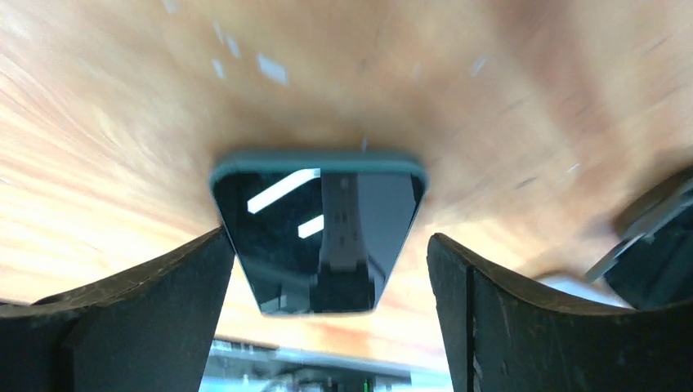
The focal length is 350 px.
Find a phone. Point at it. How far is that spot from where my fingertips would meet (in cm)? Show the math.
Where the fingertips would meet: at (328, 236), depth: about 14.9 cm
Phone: at (319, 208), depth: about 13.0 cm
Forward = object depth - fingertip depth = 13.0 - 14.9 = -1.9 cm
Right of the fingertips: about -0.3 cm
Down from the fingertips: about -1.3 cm
Distance = sqrt(forward^2 + right^2 + down^2) = sqrt((-1.9)^2 + (-0.3)^2 + (-1.3)^2) = 2.3 cm
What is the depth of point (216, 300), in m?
0.130
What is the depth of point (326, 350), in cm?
33.3
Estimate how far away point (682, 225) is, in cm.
13.1
